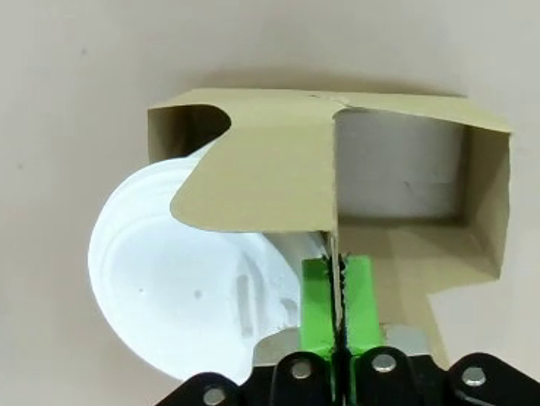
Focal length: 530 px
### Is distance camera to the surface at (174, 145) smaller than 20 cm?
nope

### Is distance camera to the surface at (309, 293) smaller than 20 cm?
yep

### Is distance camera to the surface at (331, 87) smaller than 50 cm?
yep

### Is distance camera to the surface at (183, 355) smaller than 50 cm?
yep

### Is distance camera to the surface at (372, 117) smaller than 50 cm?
yep

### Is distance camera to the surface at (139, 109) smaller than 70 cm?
yep

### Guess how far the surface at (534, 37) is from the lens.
30.3 cm, roughly.

